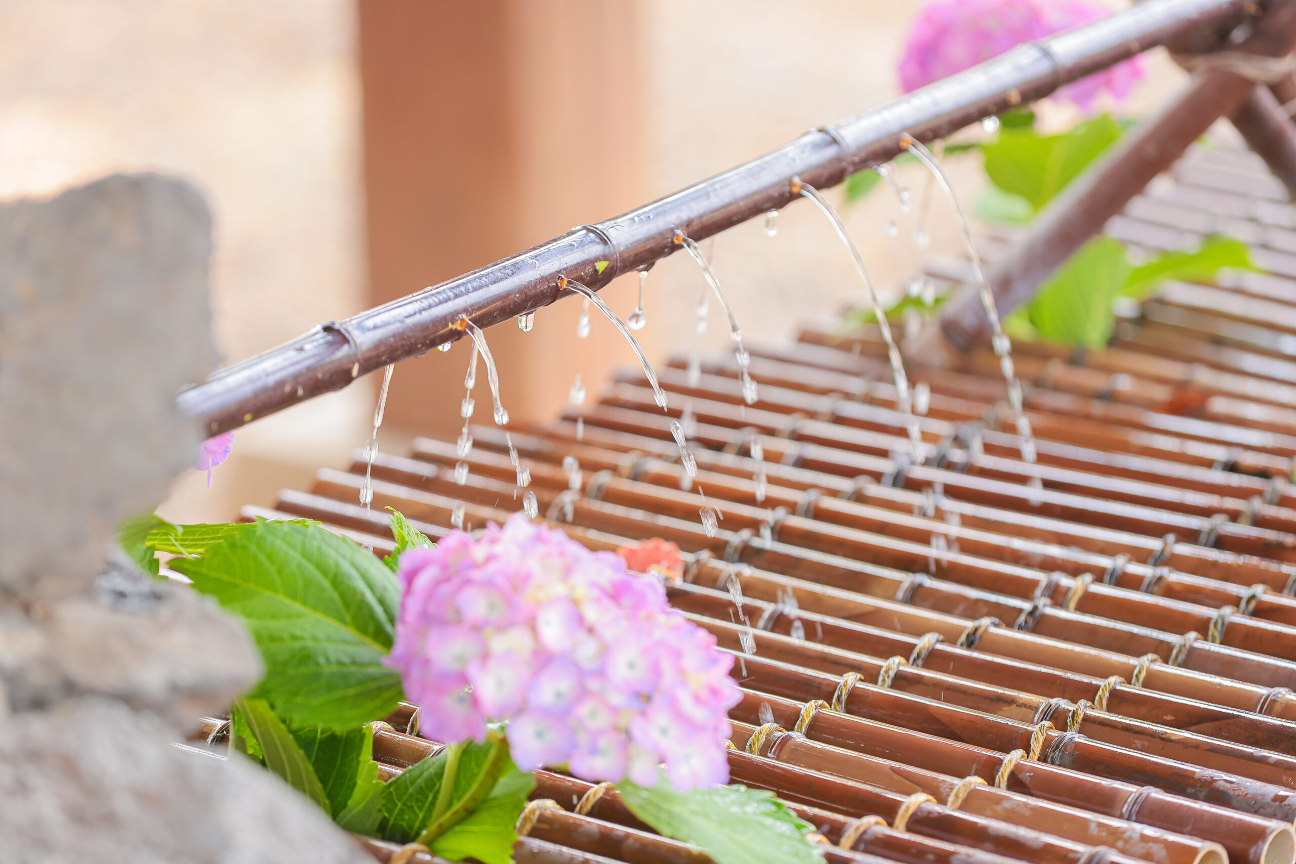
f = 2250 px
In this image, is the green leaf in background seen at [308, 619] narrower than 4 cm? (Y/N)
N.
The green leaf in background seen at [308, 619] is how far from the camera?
85.4 cm.
